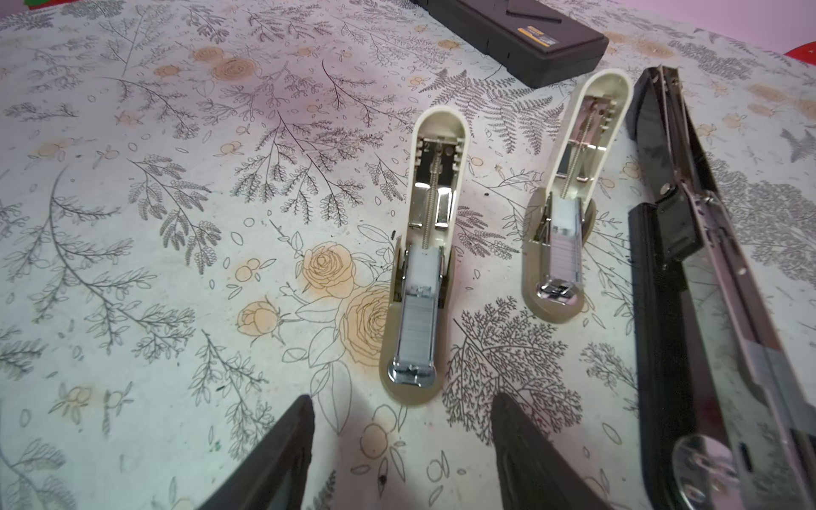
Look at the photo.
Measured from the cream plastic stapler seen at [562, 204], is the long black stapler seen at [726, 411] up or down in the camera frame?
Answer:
down
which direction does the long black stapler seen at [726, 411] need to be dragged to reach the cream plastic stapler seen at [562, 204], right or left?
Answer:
left
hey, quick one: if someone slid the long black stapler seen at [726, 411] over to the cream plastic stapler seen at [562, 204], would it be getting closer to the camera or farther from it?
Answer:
farther
